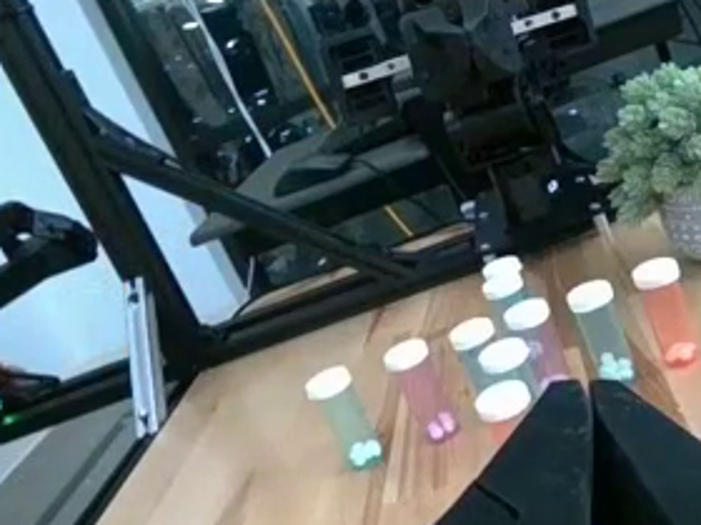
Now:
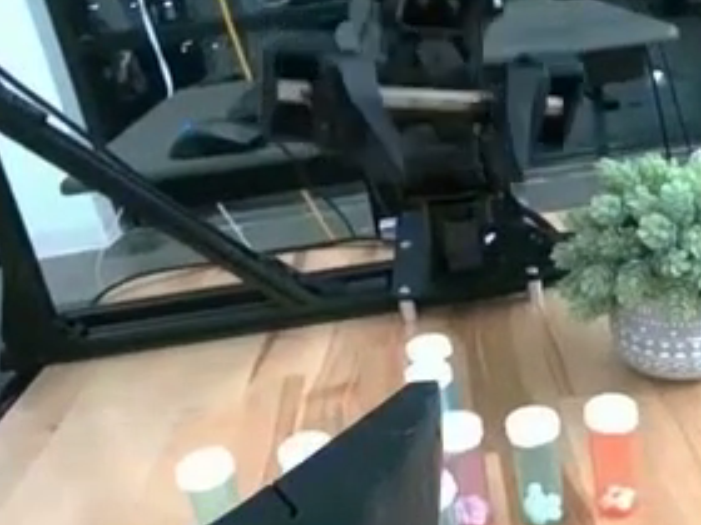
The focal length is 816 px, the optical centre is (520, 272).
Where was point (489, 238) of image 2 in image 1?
[551, 187]
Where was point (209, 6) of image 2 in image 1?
[296, 90]
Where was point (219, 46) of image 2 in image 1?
[312, 128]
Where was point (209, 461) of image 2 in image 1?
[330, 377]
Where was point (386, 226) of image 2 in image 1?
[467, 208]
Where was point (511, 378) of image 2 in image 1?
hidden
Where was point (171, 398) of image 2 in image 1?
[303, 370]
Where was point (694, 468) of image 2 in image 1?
out of view
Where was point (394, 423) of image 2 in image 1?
on the gripper
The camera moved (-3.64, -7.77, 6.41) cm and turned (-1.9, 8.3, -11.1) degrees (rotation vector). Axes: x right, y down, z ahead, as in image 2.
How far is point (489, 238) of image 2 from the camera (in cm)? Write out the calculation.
In image 1: (551, 187)
Lens distortion: small
Corrected for the turn = (551, 187) rotated by (1.9, -8.3, 11.1) degrees = (452, 155)
Shift in y = 155 - 238 = -83 px
Pixels from centre = 155 - 272 = -117 px
Depth = (focal length × move down - pixels from centre × move ahead) / shift = (816 × (-7.77) - (-117) × 6.41) / (-83) = (-6340.32 - (-749.97)) / (-83) = -5590.35 / (-83) = 67.4 cm
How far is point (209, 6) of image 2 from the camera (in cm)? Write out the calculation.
In image 1: (296, 90)
Lens distortion: small
Corrected for the turn = (296, 90) rotated by (1.9, -8.3, 11.1) degrees = (206, -2)
Shift in y = -2 - 6 = -8 px, too small to triangulate
Depth ≈ 333.5 cm
